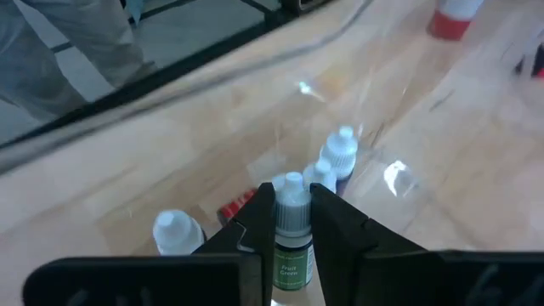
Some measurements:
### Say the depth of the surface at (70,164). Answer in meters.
0.169 m

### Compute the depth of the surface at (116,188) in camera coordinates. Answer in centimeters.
16.0 cm

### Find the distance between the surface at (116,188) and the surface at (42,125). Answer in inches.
3.2 in

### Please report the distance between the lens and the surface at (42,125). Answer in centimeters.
18.6 cm

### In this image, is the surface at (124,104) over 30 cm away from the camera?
no

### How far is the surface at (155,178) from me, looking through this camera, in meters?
0.165 m

